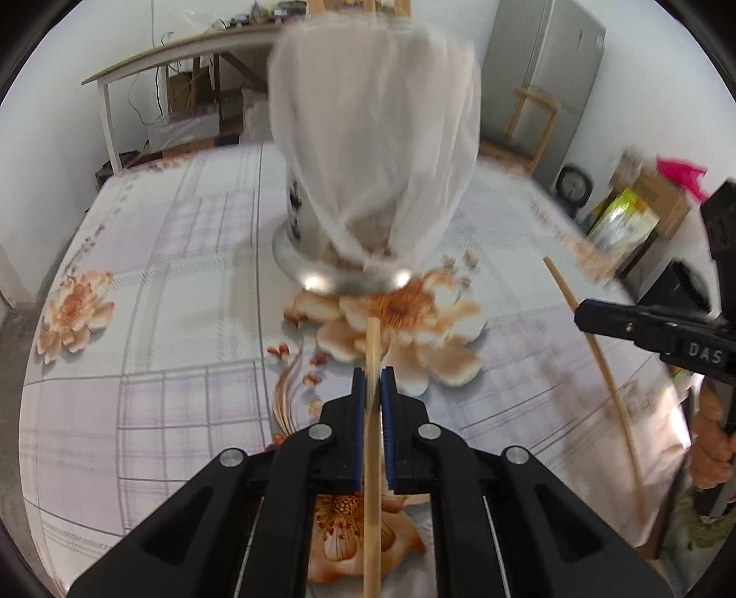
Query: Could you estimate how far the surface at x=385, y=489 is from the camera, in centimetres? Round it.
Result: 12 centimetres
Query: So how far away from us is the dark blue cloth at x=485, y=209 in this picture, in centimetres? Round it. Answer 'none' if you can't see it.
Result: none
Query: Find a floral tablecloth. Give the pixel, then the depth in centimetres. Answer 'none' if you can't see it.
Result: x=183, y=299, 17 centimetres
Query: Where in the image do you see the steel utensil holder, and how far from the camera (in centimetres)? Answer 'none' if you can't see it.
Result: x=340, y=272, 18 centimetres
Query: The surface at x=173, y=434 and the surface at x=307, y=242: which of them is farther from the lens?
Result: the surface at x=307, y=242
